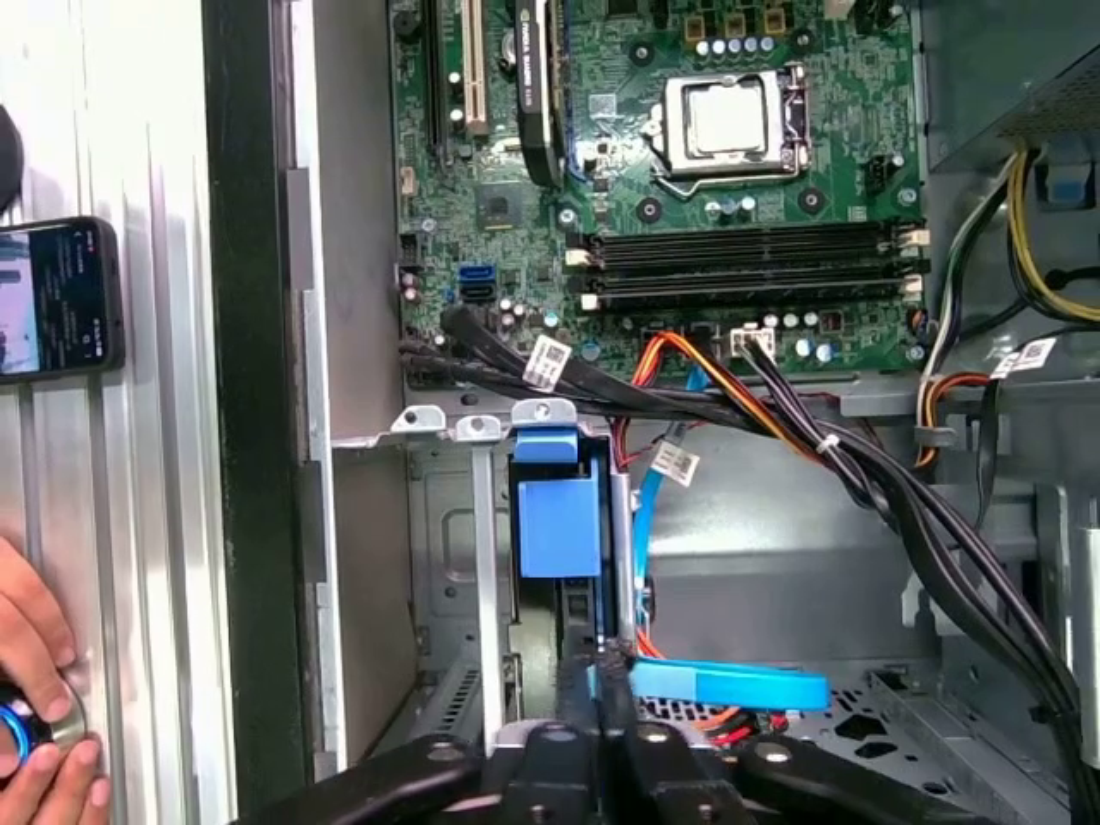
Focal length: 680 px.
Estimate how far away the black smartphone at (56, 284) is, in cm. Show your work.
Actual size ≈ 7.9 cm
Endpoints: (52, 220), (63, 374)
Size in the image = sqrt((63 - 52)^2 + (374 - 220)^2) = 154 px
Distance = focal length * actual size / size in the image = 680 * 7.9 / 154 = 34.9 cm
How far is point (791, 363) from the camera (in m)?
0.311
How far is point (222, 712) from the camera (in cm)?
35.1
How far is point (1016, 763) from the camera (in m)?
0.244
